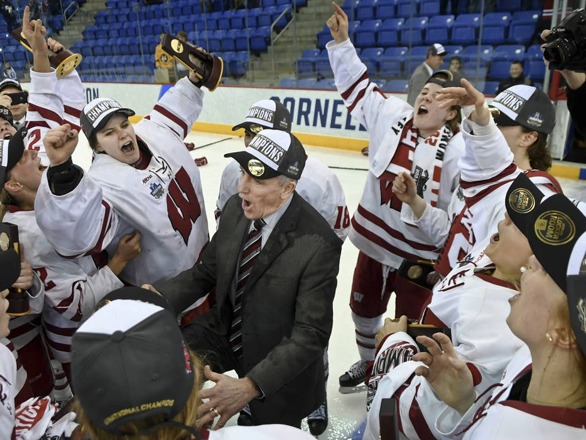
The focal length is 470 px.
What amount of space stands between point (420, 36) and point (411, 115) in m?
6.43

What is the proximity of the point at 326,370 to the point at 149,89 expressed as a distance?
10.3 m

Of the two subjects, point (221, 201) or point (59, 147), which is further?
point (221, 201)

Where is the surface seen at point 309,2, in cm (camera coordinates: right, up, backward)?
(35, 449, -964)

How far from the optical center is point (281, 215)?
1.80 meters

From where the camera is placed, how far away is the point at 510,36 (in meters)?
7.21

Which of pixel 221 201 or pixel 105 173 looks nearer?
pixel 105 173

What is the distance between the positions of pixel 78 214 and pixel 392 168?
157 centimetres

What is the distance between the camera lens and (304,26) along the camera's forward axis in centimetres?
960

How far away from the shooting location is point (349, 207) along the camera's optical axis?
5.47 meters

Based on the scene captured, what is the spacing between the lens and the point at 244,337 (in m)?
1.77

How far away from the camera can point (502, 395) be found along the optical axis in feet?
3.45

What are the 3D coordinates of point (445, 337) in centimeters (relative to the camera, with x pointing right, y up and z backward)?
(37, -28, -114)

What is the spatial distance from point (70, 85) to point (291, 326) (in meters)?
2.14

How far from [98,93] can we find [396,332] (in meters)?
12.6

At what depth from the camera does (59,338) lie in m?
2.00

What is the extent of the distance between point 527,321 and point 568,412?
175 mm

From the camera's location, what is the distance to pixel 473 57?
7063mm

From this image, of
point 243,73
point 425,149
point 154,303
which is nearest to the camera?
point 154,303

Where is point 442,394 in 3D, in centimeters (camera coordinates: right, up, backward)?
(38, -44, -119)

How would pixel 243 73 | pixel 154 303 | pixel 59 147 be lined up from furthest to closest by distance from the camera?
pixel 243 73 → pixel 59 147 → pixel 154 303

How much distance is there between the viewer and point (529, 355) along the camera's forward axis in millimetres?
1115
